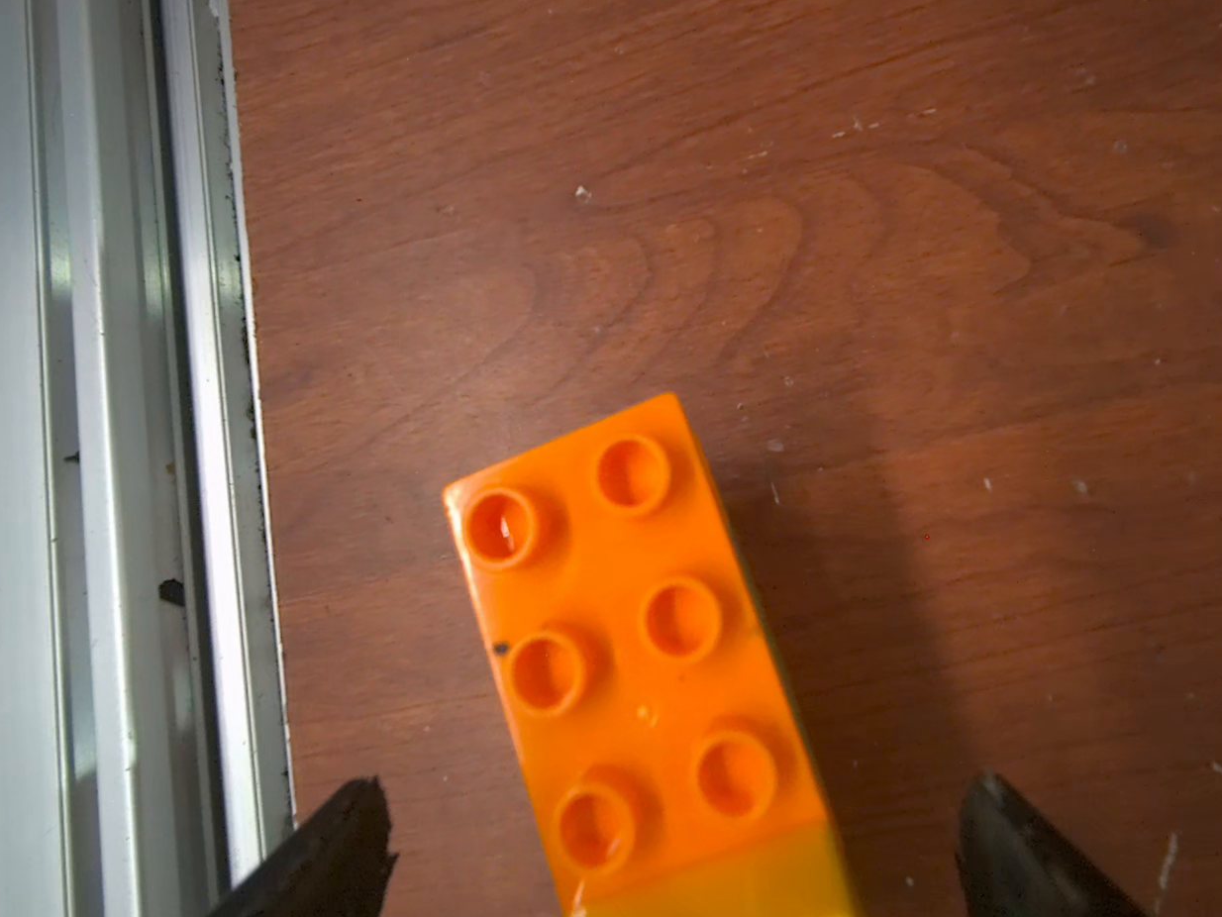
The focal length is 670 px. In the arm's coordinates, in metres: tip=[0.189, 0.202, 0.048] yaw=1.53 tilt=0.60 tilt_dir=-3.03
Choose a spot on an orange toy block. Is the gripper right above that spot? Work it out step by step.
Orange toy block: pixel (632, 640)
Where the gripper would land: (680, 819)
Offset right in the image ≈ -0.004 m
Offset up in the image ≈ 0.027 m
Image right, in the arm's axes = (cos(yaw), sin(yaw)) = (cos(1.53), sin(1.53)) = (0.041, 0.999)
Image up, in the arm's axes = (-sin(yaw), cos(yaw)) = (-0.999, 0.041)
Move = offset right × image right + offset up × image up = -0.004 × (0.041, 0.999) + 0.027 × (-0.999, 0.041) = (-0.027, -0.003) m
Target = tip + move = (0.189, 0.202) + (-0.027, -0.003) = (0.162, 0.199) m
Distance to move = √((-0.027)² + (-0.003)²) = 0.027 m
Lined up (within 0.02 m)? 0.027 ≥ 0.02, so no
